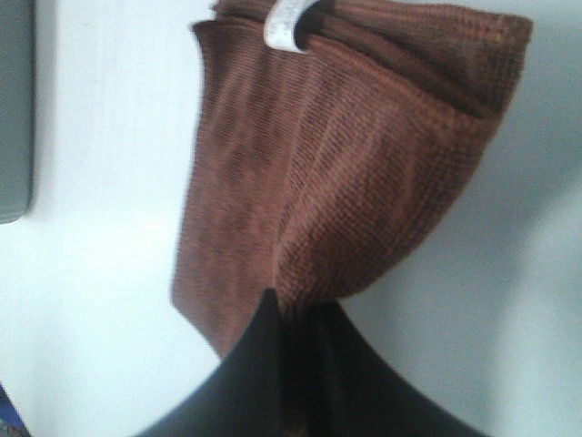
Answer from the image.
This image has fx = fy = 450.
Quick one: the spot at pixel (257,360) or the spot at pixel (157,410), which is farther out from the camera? the spot at pixel (157,410)
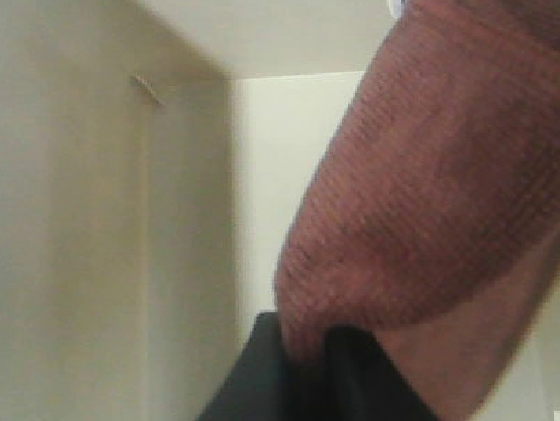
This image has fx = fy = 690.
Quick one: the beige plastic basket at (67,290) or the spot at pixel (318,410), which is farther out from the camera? the beige plastic basket at (67,290)
